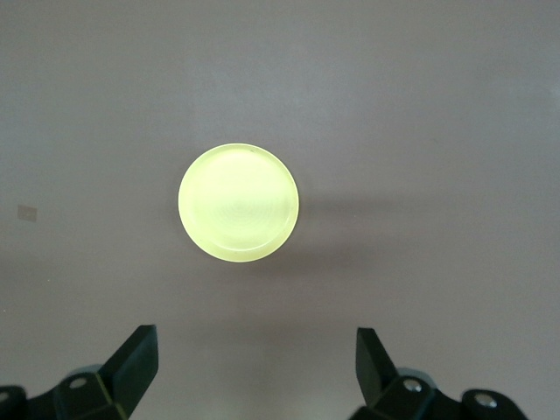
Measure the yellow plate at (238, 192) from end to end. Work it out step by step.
Physical span ≈ 18.8 cm
Opposite edges: (238, 143), (238, 262)
Span in the image = 262 - 143 = 119 px
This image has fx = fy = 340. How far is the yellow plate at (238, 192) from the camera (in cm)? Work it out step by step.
Distance from the camera = focal length · physical span / span in the image = 340 · 18.8 / 119 = 53.7 cm
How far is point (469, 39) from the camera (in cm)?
49.9
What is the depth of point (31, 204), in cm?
54.1
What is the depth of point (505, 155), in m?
0.529
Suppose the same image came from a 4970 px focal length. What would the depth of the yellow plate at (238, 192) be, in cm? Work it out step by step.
Distance from the camera = focal length · physical span / span in the image = 4970 · 18.8 / 119 = 785.2 cm
